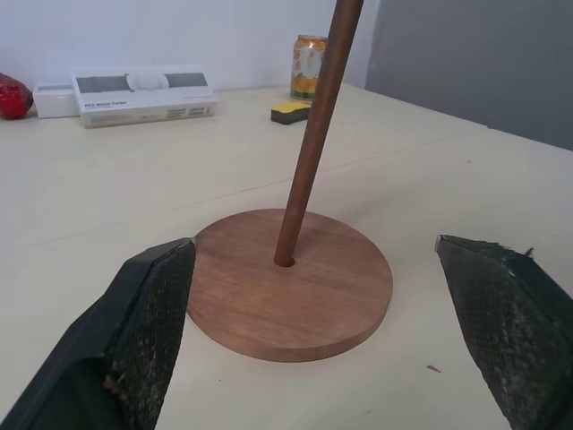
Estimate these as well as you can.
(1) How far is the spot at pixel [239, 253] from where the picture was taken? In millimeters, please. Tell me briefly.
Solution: Its depth is about 264 millimeters.
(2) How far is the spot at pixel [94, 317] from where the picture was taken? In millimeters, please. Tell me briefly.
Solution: Its depth is about 62 millimeters.
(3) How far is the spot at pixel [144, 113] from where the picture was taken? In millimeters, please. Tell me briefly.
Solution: Its depth is about 547 millimeters.
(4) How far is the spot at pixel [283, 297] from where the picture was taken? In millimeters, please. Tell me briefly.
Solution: Its depth is about 230 millimeters.
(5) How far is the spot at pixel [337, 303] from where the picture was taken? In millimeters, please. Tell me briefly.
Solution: Its depth is about 230 millimeters.
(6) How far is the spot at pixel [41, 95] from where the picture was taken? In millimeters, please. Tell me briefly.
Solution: Its depth is about 533 millimeters.
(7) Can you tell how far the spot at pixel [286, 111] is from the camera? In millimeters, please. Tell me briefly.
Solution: The spot at pixel [286, 111] sits about 591 millimeters away.
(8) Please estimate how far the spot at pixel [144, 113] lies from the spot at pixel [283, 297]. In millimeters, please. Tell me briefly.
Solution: Approximately 440 millimeters.
